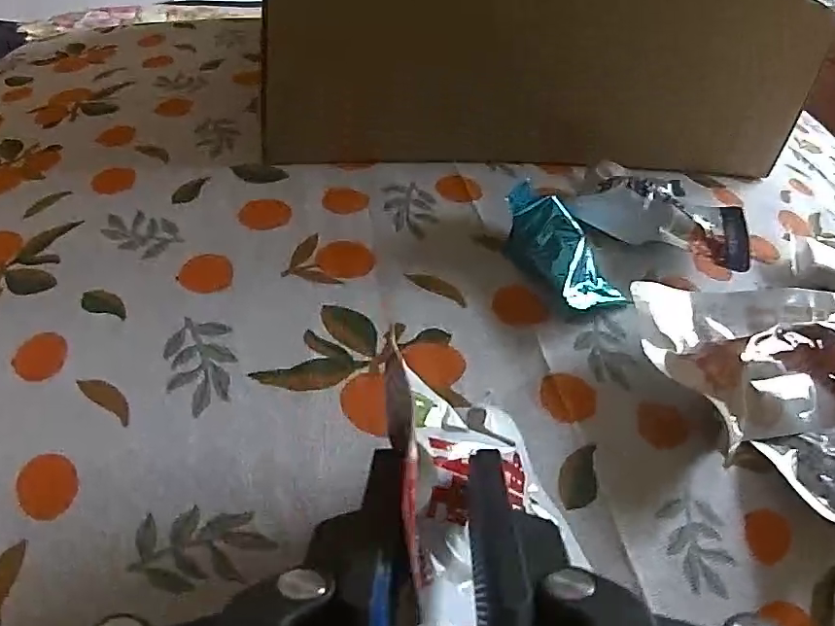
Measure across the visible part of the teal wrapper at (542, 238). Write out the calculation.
Physical size ≈ 5.4 cm
Edge pixels: (508, 195), (597, 308)
Apparent size = √((597 - 508)² + (308 - 195)²) = 144 px
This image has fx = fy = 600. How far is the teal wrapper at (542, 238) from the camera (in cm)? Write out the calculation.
Distance = focal length · physical size / apparent size = 600 · 5.4 / 144 = 22.5 cm
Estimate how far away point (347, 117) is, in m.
0.25
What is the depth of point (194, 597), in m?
0.12
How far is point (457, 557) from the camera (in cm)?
11.6
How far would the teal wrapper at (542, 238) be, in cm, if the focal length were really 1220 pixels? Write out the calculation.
Distance = focal length · physical size / apparent size = 1220 · 5.4 / 144 = 45.8 cm
